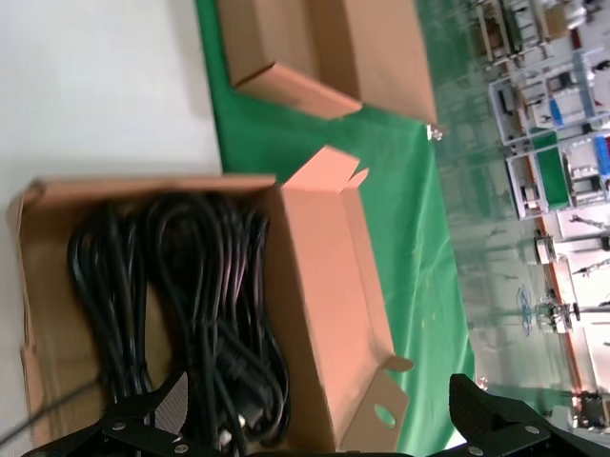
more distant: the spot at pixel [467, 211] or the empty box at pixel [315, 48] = the spot at pixel [467, 211]
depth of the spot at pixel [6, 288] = 0.20 m
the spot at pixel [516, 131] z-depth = 5.28 m
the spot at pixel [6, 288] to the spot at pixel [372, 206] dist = 0.45 m
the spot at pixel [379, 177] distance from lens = 0.60 m
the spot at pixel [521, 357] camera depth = 4.09 m
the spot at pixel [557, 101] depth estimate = 4.95 m
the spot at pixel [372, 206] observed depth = 0.56 m
